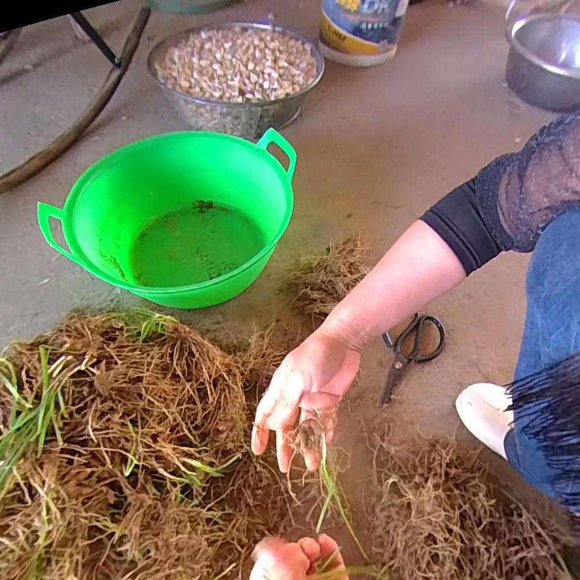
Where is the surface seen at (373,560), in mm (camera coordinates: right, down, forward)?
(101, 326, 406)

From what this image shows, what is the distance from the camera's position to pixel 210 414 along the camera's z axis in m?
0.413

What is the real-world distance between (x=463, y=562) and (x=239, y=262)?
0.559m

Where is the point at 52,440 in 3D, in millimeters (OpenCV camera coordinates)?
(-226, 143, 321)

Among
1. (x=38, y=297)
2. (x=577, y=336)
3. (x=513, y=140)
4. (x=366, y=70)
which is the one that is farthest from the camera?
(x=366, y=70)

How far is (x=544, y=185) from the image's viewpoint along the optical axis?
0.755 feet

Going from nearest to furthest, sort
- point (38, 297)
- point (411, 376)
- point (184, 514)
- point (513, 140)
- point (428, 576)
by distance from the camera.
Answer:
point (428, 576) → point (184, 514) → point (411, 376) → point (38, 297) → point (513, 140)

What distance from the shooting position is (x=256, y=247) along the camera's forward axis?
0.694 m

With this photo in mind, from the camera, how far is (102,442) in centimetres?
33.6

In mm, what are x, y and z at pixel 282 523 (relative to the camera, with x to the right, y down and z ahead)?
(-10, 297, 428)

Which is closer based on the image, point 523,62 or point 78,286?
point 78,286

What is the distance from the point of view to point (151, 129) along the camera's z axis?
0.979m

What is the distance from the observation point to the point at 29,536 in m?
0.313

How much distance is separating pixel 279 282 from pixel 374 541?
41.8cm

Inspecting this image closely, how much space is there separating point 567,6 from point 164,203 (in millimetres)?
1824

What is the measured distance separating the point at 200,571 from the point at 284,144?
62.9 centimetres

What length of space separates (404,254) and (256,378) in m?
0.291

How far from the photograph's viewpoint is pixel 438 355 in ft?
1.829

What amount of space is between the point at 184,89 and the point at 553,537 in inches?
41.44

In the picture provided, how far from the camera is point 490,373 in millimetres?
543

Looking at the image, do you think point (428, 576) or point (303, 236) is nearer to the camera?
point (428, 576)

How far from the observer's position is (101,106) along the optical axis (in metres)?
0.916

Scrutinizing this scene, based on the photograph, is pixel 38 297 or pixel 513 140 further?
pixel 513 140
